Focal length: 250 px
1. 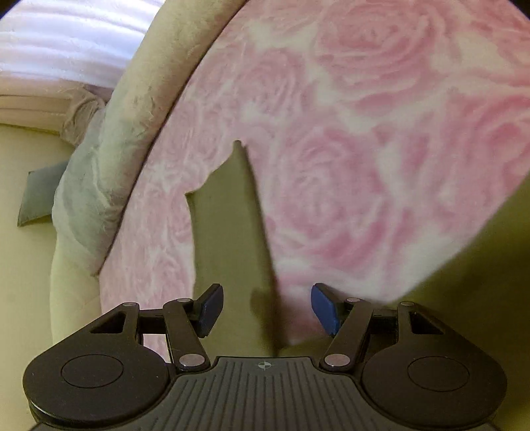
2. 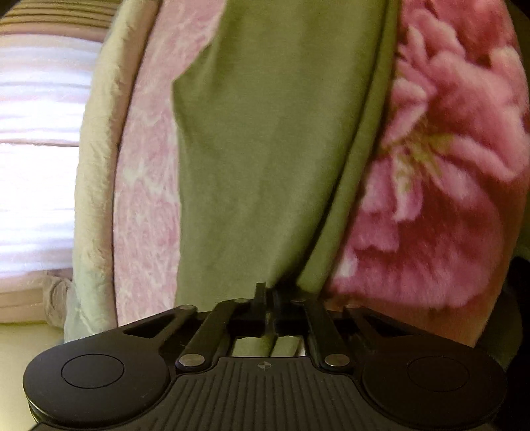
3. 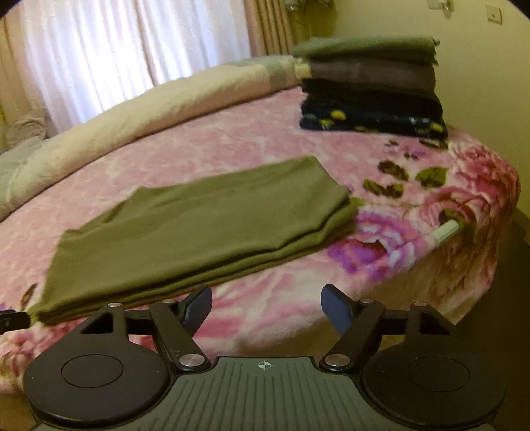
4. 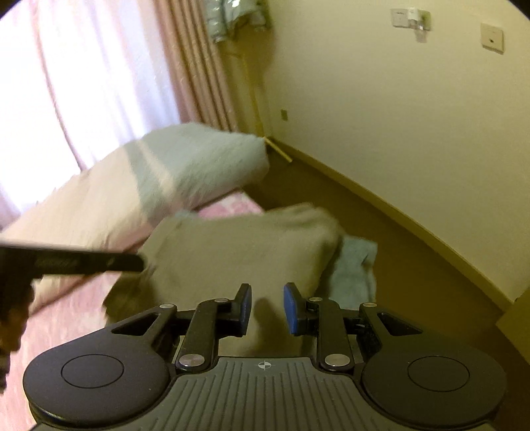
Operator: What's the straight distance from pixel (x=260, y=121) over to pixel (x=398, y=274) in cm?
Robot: Approximately 136.3 centimetres
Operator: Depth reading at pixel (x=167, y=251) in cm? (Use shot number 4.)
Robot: Approximately 24.6 centimetres
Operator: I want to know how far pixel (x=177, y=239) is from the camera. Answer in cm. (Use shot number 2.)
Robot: Approximately 31.4 centimetres
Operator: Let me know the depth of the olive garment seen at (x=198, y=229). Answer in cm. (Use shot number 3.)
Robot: Approximately 27.4 centimetres
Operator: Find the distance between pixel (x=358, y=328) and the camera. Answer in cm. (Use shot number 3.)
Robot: Approximately 7.1 centimetres
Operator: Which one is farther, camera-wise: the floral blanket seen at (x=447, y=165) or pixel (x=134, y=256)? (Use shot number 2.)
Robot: Pixel (x=134, y=256)
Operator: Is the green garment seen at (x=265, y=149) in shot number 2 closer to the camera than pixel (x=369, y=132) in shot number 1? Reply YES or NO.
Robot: NO
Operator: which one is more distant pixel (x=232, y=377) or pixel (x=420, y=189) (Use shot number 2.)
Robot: Pixel (x=420, y=189)
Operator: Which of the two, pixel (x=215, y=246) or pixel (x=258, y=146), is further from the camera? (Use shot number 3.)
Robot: Pixel (x=258, y=146)
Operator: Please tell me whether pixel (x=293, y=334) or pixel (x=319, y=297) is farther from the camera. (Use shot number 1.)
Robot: Pixel (x=293, y=334)
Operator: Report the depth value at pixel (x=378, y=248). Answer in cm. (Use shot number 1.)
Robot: Approximately 11.6 centimetres
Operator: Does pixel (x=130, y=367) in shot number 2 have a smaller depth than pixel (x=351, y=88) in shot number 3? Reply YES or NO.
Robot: YES
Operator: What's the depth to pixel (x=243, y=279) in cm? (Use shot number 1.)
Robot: Approximately 16.7 centimetres
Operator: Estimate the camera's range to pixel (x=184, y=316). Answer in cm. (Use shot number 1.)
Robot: Approximately 8.4 centimetres
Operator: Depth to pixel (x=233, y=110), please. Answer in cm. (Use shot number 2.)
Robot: Approximately 18.0 centimetres
